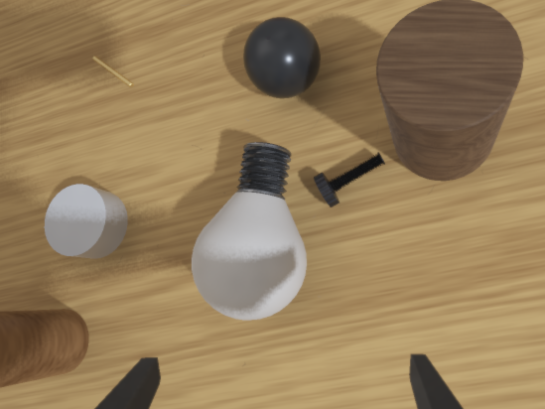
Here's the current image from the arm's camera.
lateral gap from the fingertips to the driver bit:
Left: 12.7 cm
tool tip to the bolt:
13.1 cm
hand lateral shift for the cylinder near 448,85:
Right: 5.8 cm
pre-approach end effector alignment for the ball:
Left: 0.9 cm, up: 8.2 cm
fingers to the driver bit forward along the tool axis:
21.1 cm
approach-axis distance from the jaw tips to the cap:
14.5 cm
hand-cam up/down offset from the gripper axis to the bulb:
Up: 0.4 cm
